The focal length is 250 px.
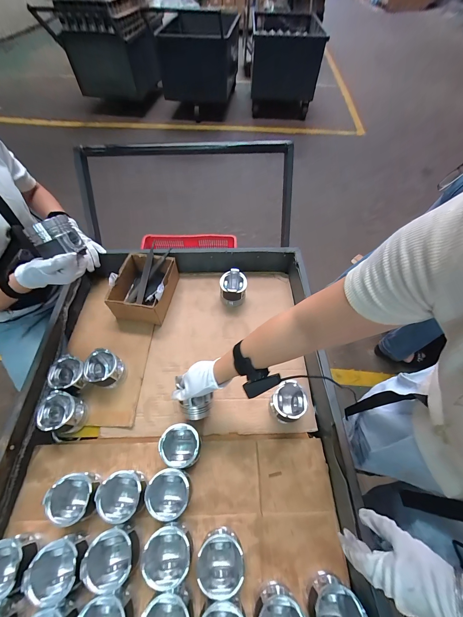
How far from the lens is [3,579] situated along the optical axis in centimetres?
45.6

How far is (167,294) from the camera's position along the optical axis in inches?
29.81

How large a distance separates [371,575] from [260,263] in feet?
2.561

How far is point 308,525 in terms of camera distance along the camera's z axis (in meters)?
0.525

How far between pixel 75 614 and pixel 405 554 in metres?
0.527

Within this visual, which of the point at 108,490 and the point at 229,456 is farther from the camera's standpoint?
the point at 229,456

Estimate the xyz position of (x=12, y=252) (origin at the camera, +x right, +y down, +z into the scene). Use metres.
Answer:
(-0.621, -0.158, 0.710)

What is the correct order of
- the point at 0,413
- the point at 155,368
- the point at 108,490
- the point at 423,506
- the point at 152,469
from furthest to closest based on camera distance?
the point at 0,413 → the point at 155,368 → the point at 152,469 → the point at 108,490 → the point at 423,506

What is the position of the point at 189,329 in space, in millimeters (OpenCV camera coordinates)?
(-131, 66, 782)

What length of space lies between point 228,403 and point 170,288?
0.373 meters

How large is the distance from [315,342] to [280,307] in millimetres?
404

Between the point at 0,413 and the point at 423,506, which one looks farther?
the point at 0,413

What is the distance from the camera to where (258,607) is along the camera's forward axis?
425 mm

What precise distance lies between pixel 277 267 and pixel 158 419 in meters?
0.632

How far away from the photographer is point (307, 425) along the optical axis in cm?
63.2

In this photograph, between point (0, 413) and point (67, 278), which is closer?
point (67, 278)

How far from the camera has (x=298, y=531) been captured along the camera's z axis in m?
0.521

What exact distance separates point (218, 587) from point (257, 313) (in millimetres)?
601

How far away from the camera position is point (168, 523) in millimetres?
476

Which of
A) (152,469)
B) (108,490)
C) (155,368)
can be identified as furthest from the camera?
(155,368)

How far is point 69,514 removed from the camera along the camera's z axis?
0.479 m

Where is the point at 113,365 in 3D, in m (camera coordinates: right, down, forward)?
(-0.296, 0.143, 0.630)

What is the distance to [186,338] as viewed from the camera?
0.763 m
